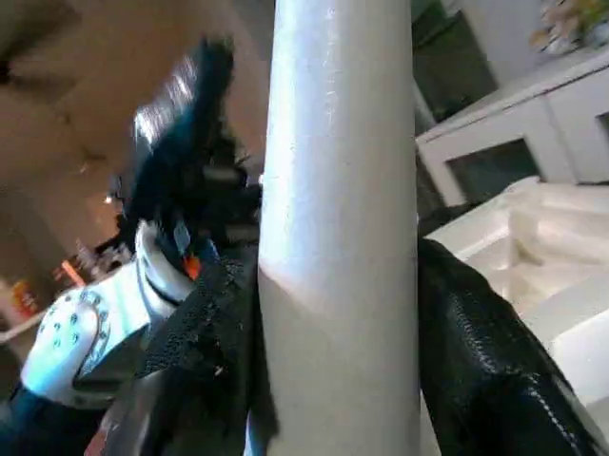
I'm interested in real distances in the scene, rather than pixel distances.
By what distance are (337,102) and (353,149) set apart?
0.01 m

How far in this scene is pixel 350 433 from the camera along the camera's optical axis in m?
0.07

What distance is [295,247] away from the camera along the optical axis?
8.3 cm

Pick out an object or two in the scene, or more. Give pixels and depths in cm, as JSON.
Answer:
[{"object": "leg", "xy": [337, 190], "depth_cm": 8.3}]

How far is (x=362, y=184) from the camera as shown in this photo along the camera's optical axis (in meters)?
0.08

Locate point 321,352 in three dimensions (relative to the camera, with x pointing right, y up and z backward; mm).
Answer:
(3, -25, -77)

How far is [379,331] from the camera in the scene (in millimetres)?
79

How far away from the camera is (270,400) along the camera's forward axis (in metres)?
0.08

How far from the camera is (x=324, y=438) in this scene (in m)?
0.07

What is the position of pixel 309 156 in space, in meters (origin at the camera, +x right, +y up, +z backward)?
(0.001, 0.017, -0.086)

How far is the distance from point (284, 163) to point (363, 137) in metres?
0.02

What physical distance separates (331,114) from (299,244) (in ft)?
0.10

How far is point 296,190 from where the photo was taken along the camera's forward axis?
86 mm

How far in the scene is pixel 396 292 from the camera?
0.08 meters
